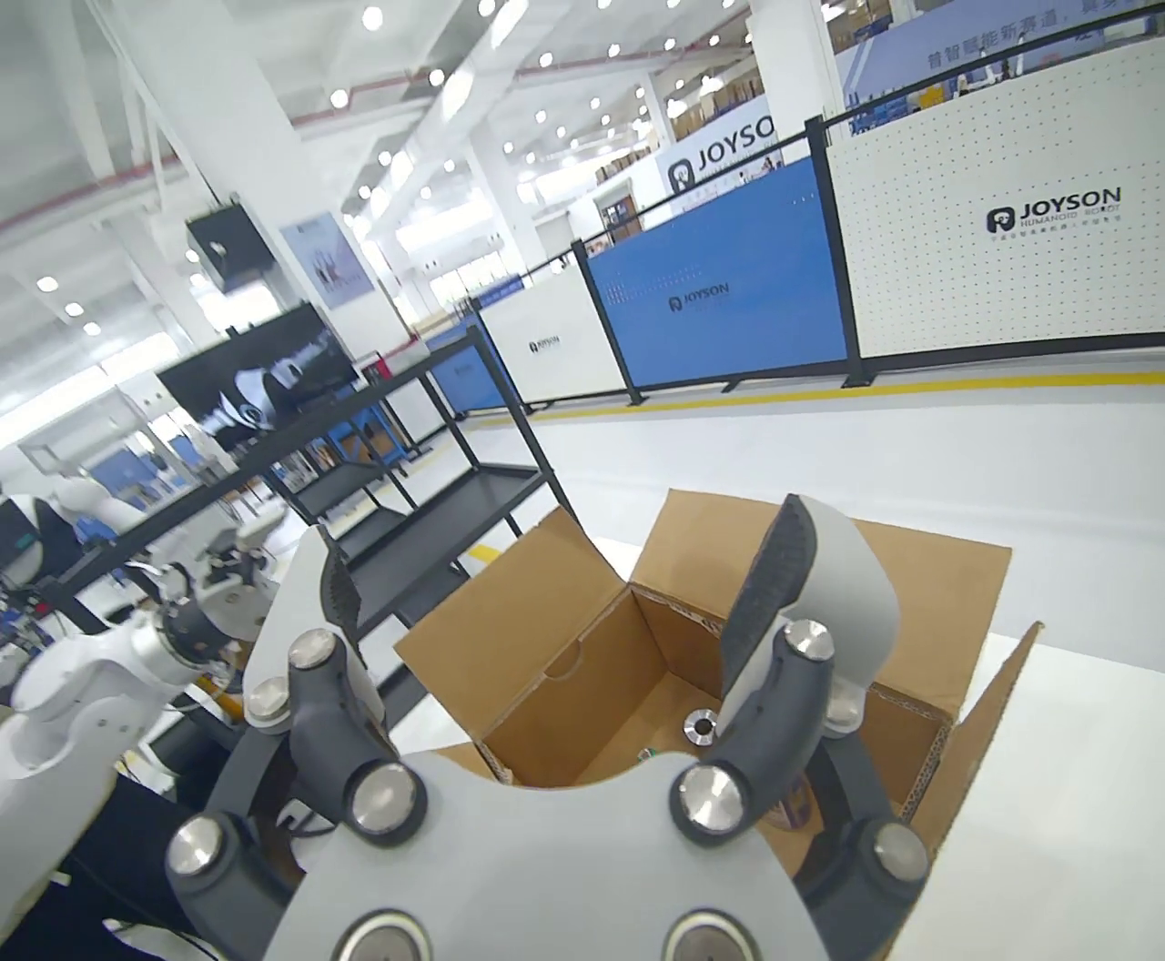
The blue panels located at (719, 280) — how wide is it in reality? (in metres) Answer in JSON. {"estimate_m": 1.00}
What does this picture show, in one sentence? It shows a robot gripper above an open cardboard box in a bright, spacious industrial hall with branded partition panels.
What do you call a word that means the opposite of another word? An antonym
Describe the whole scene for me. A robot gripper with two grey-white fingers is held over an open cardboard box on a white surface, with a few small items inside the box. To the left are a black metal cart, a white robot arm and a large screen. Behind them is a bright industrial hall with blue and white partition panels carrying the JOYSON name.
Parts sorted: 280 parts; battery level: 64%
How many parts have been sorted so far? 280 parts
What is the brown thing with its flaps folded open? It is an open cardboard box.
